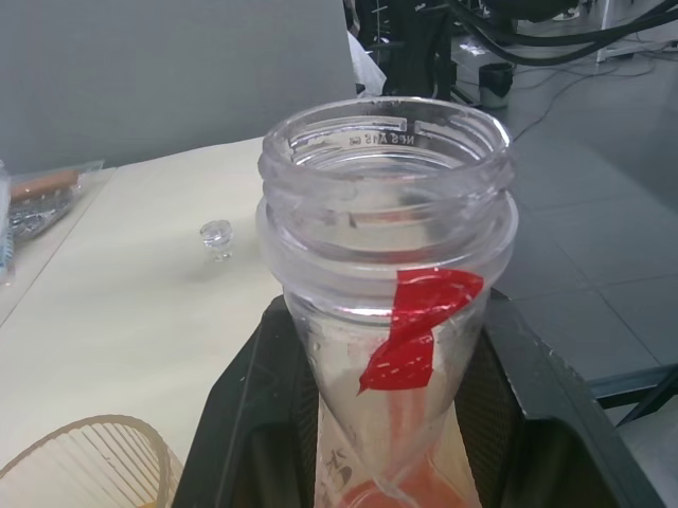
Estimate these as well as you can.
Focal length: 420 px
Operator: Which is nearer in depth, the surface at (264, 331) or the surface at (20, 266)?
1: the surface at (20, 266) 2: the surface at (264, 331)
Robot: 2: the surface at (264, 331)
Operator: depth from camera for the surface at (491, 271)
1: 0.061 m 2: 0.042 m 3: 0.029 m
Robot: 1: 0.061 m
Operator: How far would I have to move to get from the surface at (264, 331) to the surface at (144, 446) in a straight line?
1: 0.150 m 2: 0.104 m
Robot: 2: 0.104 m
